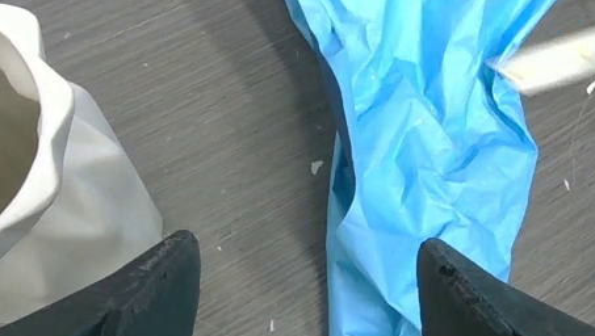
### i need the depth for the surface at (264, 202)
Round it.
37cm.

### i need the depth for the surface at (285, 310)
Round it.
35cm.

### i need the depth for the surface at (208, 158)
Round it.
37cm.

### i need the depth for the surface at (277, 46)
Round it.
40cm.

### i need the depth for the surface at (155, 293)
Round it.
11cm.

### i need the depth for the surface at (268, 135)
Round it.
38cm.

